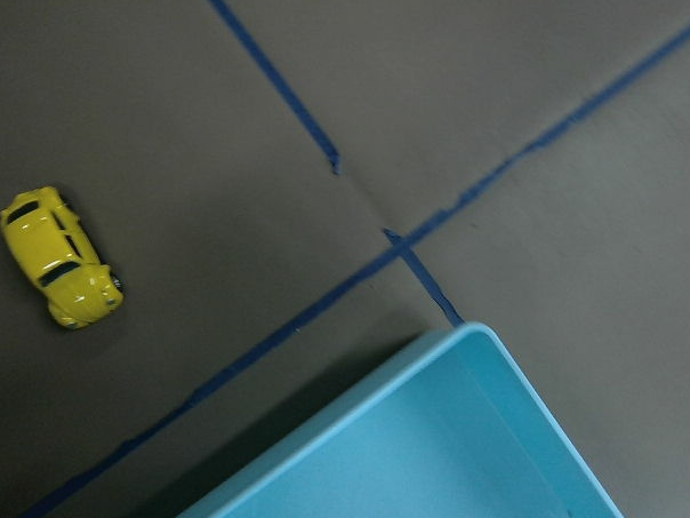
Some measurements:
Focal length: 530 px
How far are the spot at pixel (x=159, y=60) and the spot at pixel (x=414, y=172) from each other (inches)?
8.2 in
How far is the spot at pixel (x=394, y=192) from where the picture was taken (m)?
0.401 m
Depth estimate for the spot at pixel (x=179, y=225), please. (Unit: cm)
38.9 cm
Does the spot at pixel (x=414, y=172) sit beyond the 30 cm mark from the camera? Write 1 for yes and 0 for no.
1
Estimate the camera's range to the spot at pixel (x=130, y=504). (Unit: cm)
37.1 cm
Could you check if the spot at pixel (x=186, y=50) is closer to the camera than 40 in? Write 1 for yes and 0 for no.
1
